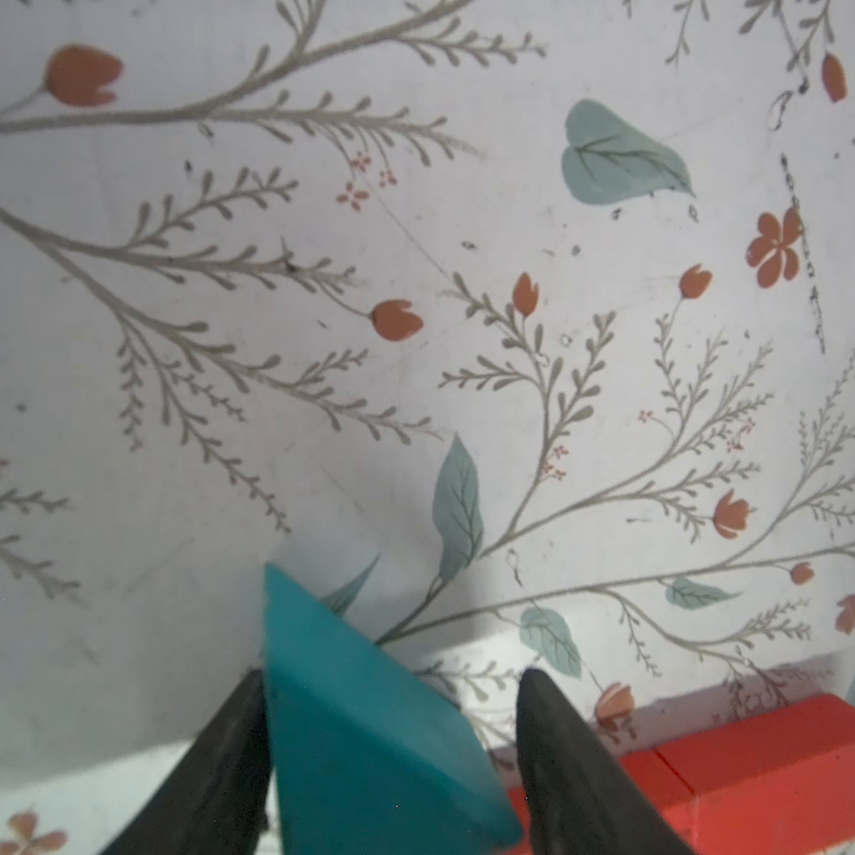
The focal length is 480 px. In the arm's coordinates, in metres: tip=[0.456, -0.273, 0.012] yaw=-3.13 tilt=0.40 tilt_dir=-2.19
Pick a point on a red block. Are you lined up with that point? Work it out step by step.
Red block: pixel (780, 773)
Spot straight below the gripper: (398, 677)
Gap right in the image ≈ 0.092 m
Gap up in the image ≈ -0.032 m
Image right, in the arm's axes = (cos(yaw), sin(yaw)) = (cos(-3.13), sin(-3.13)) = (-1.000, -0.012)
Image up, in the arm's axes = (-sin(yaw), cos(yaw)) = (0.012, -1.000)
Move = gap right × image right + gap up × image up = 0.092 × (-1.000, -0.012) + (-0.032) × (0.012, -1.000) = (-0.092, 0.031) m
Goal = tip + move = (0.456, -0.273) + (-0.092, 0.031) = (0.364, -0.242) m
Length of the move = √((-0.092)² + 0.031²) = 0.097 m
Lined up (within 0.02 m)? 0.097 ≥ 0.02, so no
